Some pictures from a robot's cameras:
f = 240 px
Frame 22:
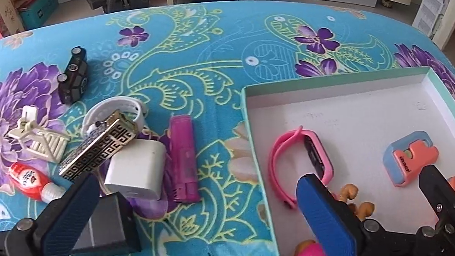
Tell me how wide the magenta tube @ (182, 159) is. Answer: 21 mm
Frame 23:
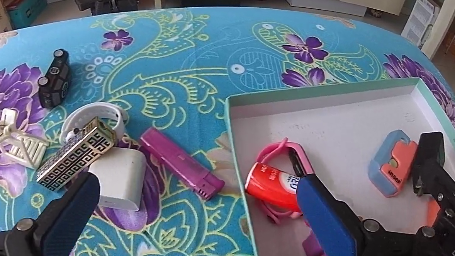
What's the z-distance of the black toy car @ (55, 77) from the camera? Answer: 219 mm
